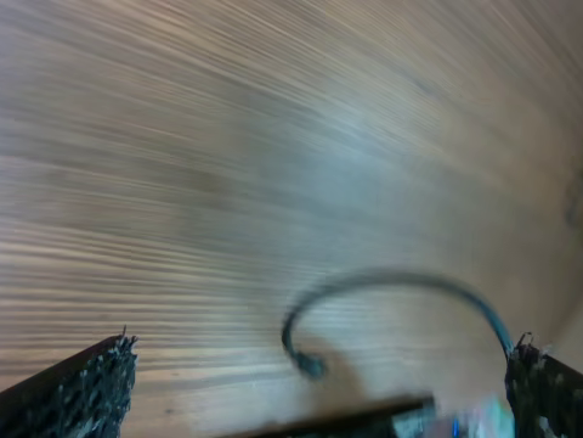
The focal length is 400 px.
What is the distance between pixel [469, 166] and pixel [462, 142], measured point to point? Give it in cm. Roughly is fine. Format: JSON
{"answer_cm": 3}

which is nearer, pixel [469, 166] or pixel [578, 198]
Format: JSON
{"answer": "pixel [469, 166]"}

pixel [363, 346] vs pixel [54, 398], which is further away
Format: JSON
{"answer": "pixel [363, 346]"}

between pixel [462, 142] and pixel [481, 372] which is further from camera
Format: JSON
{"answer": "pixel [481, 372]"}

